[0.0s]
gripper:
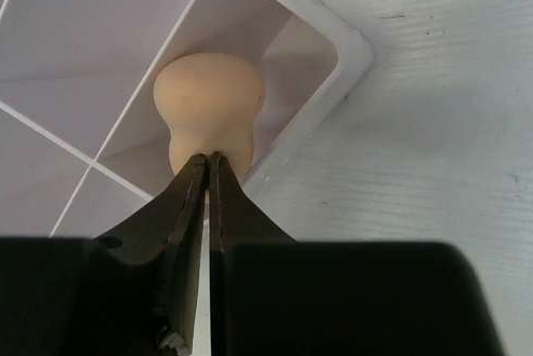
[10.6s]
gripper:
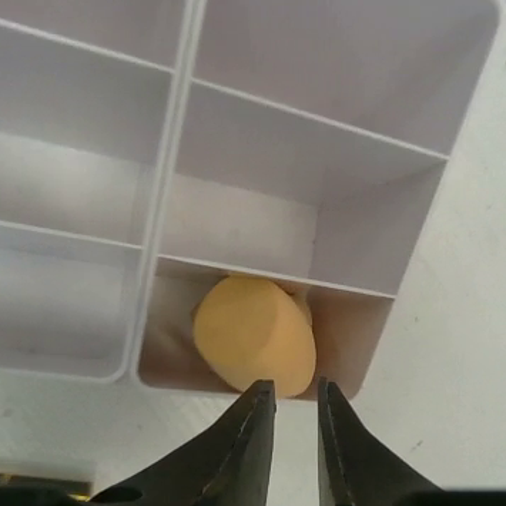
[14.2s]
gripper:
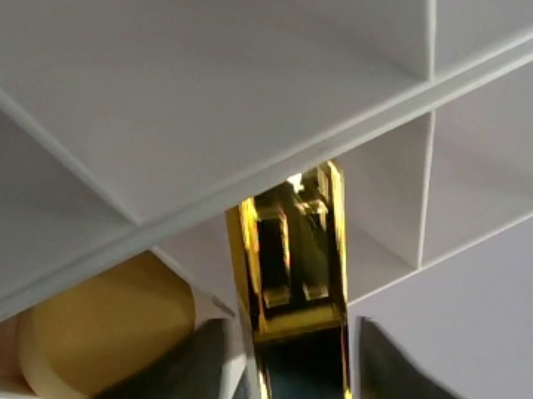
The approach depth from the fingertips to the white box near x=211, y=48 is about 1.5 centimeters.
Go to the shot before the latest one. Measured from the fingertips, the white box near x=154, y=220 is 7.5 centimeters away.
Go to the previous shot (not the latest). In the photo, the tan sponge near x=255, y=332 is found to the left of the gripper.
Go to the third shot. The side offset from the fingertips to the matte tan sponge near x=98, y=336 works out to 4.2 centimeters to the left.
